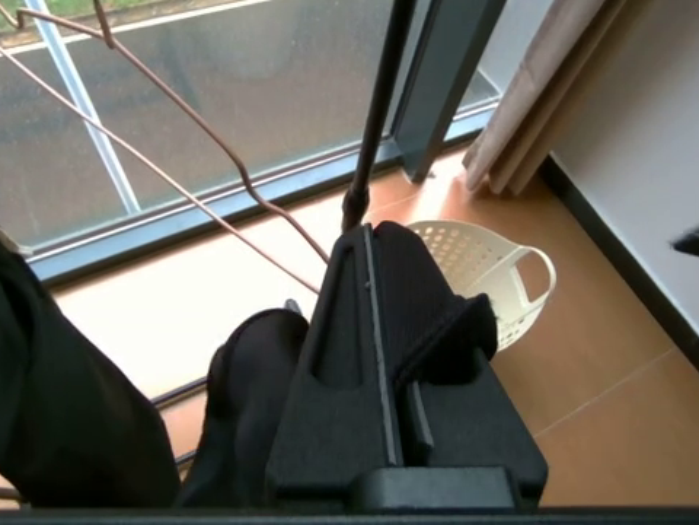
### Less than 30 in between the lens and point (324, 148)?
no

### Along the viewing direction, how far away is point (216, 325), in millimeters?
1424 mm

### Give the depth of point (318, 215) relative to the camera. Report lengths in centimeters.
163.9 cm

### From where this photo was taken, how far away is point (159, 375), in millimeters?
1335 mm

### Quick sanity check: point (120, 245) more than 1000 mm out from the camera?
yes

